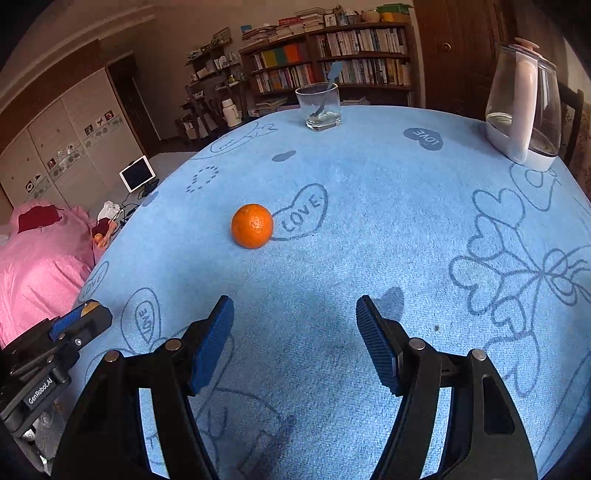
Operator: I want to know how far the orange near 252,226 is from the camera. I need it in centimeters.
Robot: Roughly 19.0 centimeters
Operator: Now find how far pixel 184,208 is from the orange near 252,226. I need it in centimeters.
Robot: Roughly 14.7 centimeters
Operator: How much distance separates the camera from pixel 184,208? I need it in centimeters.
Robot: Roughly 27.9 centimeters
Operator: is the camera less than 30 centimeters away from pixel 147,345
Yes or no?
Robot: Yes
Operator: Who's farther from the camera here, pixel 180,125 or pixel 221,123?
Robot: Pixel 180,125
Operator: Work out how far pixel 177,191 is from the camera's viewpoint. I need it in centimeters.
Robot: Roughly 31.6 centimeters
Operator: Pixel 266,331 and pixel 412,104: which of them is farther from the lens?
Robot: Pixel 412,104
